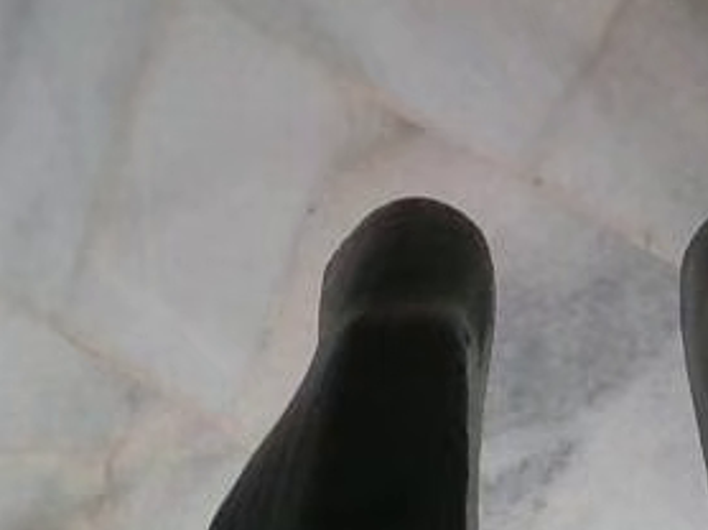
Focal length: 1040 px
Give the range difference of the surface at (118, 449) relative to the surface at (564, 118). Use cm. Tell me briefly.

Relative to the surface at (564, 118), the surface at (118, 449) is further back by 12.8cm.

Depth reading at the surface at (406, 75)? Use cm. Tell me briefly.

The depth of the surface at (406, 75) is 62.8cm.

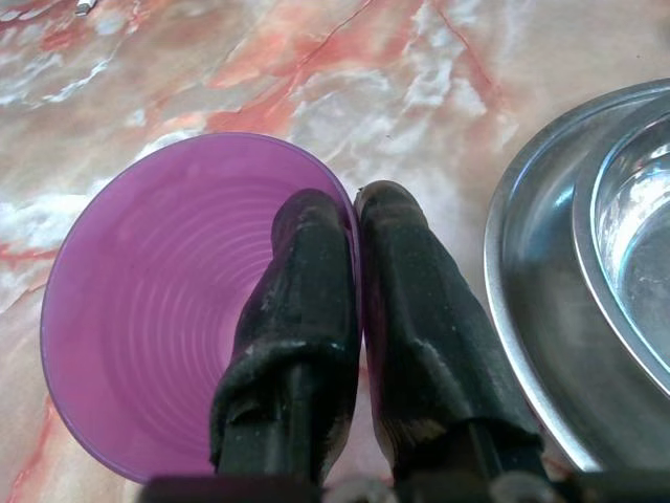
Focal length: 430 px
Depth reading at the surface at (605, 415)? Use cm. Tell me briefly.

The depth of the surface at (605, 415) is 11.7cm.

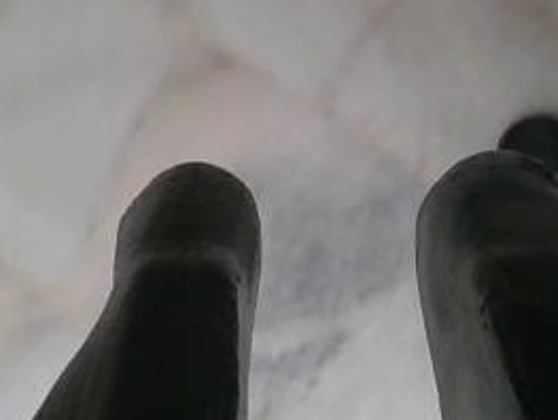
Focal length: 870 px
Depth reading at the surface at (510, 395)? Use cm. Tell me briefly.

The depth of the surface at (510, 395) is 6.4cm.

